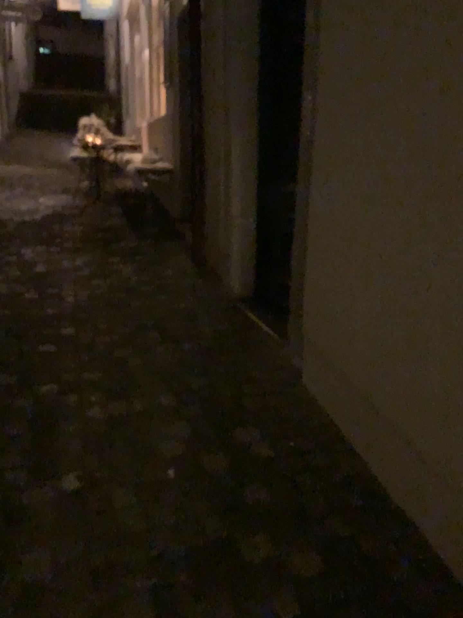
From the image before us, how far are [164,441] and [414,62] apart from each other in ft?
5.26

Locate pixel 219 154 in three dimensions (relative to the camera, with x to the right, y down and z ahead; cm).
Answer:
(-8, -107, 377)

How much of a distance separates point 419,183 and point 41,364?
6.51ft

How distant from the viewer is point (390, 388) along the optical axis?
5.81 feet

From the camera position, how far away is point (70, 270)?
4059 mm

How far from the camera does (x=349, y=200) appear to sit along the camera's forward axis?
6.45 ft

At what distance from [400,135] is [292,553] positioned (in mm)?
1329

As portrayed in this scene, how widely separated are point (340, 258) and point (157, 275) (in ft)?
7.21

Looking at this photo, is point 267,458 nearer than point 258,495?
No

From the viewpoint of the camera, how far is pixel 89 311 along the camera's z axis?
10.9 ft

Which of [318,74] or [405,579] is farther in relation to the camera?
[318,74]

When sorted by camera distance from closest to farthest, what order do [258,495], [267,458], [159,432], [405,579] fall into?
[405,579] → [258,495] → [267,458] → [159,432]

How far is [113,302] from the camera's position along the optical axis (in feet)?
11.5

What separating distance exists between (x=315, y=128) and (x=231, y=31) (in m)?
1.54

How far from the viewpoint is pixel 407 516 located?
1711mm

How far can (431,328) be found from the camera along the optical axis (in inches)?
60.6

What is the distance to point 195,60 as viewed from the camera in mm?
4145

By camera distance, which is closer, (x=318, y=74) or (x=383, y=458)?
(x=383, y=458)

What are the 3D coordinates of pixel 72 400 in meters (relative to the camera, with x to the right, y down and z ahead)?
(-0.71, 0.44, 2.35)

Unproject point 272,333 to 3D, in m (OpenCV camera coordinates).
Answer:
(0.24, 0.18, 3.02)

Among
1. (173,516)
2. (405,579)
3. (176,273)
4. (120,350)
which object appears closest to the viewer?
(405,579)

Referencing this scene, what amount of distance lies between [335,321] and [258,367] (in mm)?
661

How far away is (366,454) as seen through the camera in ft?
6.43
